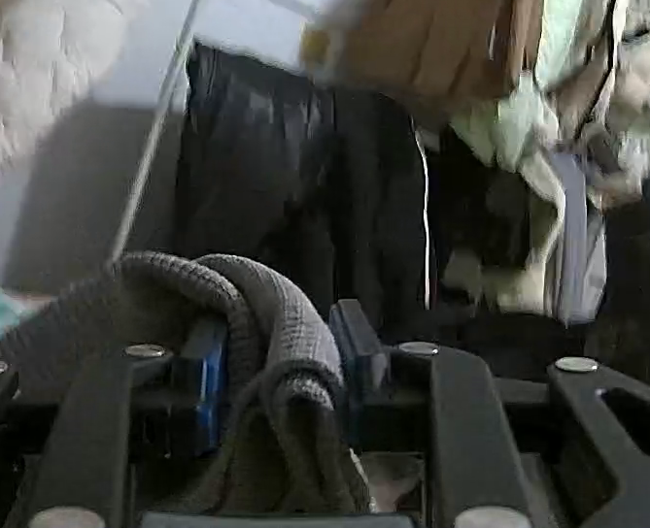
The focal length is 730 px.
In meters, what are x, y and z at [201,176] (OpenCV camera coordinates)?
(-0.205, -0.145, 1.197)

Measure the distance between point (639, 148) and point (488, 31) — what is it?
2.755 feet

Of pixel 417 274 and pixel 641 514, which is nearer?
pixel 641 514

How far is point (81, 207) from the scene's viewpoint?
139.3cm

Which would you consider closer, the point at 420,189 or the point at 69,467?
the point at 69,467

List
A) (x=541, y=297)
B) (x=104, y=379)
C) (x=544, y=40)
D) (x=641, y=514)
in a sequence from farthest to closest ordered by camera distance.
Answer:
(x=541, y=297) → (x=544, y=40) → (x=104, y=379) → (x=641, y=514)

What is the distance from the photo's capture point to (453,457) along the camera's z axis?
2.95 inches

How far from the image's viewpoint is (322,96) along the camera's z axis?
52.69 inches

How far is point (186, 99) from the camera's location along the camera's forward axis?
4.012ft

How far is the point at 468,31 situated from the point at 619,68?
67.8 cm

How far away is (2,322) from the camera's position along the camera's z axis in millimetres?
709

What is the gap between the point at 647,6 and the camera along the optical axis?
1.796 metres

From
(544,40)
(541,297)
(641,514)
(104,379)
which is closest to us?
(641,514)

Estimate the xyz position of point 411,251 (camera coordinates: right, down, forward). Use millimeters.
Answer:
(167, -22, 1407)

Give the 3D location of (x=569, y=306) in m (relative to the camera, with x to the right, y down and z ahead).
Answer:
(0.593, 0.113, 1.702)

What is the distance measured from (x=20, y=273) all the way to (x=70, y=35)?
0.628 m

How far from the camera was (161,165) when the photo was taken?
4.072 ft

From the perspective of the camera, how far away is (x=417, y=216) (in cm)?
142.0

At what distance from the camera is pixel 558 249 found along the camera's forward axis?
5.504ft

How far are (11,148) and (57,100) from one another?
3.54 inches

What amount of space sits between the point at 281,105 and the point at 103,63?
1.263 feet

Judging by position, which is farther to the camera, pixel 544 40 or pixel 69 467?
pixel 544 40

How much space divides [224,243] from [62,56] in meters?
0.457
